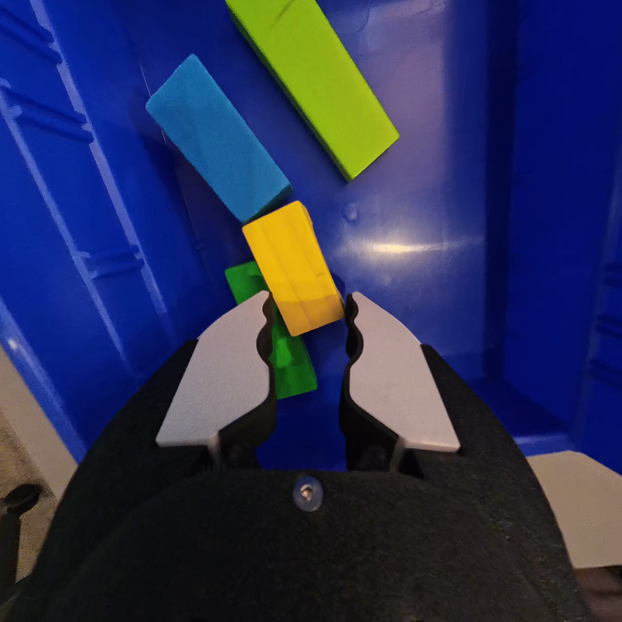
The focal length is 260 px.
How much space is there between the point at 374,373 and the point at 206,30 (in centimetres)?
17.4

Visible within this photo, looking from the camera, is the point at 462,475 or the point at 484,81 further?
the point at 484,81

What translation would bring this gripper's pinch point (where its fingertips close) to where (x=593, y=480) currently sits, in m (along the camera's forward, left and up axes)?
(0.076, -0.239, -0.151)

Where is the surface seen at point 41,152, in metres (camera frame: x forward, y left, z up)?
(0.078, 0.081, 0.047)

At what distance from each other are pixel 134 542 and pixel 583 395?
19.0 centimetres

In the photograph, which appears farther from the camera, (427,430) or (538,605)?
(427,430)

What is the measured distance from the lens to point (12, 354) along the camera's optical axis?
6.7cm

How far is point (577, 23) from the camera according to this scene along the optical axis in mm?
102

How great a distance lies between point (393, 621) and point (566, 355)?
159 mm

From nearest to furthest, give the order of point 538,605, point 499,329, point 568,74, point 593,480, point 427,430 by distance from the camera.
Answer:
point 538,605 → point 427,430 → point 568,74 → point 499,329 → point 593,480

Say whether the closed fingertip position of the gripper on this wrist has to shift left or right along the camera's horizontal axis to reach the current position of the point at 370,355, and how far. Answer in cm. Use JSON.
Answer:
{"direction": "right", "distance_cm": 2.0}

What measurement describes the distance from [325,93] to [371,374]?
0.126 metres

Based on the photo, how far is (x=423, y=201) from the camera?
14.9cm

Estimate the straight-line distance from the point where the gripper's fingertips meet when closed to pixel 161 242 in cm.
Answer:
7.7

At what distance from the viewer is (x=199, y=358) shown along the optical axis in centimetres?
8.5

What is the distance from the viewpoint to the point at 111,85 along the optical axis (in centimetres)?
10.8

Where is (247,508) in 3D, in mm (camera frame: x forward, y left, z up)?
(47, 11, -36)

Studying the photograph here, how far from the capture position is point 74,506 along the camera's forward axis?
50 millimetres

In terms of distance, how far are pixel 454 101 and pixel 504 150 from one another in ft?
0.124

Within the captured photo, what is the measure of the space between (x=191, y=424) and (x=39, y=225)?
72mm

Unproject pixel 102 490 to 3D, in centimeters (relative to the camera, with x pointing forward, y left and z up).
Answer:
(5.2, 4.2, -3.6)

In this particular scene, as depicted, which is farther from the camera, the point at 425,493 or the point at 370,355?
the point at 370,355

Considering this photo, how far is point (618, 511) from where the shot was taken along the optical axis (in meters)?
0.232

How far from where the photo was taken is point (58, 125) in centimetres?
8.4

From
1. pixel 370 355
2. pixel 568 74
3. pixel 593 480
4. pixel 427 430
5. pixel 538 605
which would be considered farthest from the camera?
pixel 593 480

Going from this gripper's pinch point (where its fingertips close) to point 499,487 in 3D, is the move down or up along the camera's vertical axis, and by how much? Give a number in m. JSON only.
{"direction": "down", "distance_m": 0.045}

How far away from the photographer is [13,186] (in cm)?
7.1
